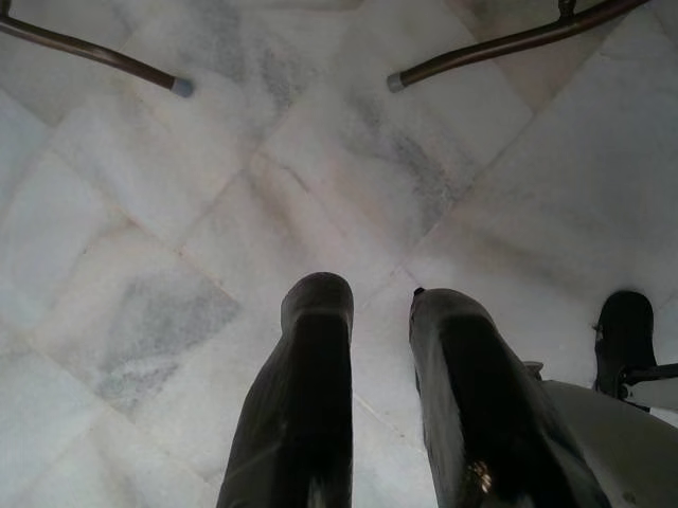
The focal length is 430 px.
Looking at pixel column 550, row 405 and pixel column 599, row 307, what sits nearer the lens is pixel column 550, row 405.
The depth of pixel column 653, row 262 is 61.8 centimetres.
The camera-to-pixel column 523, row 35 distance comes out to 55.2 centimetres.
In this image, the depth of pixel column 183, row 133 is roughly 67.1 centimetres.
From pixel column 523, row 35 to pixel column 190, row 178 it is 50.4 centimetres.
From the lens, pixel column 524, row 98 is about 63.4 centimetres away.
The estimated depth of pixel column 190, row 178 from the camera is 67.0 centimetres.
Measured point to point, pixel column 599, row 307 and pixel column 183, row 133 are 66.6 centimetres apart.
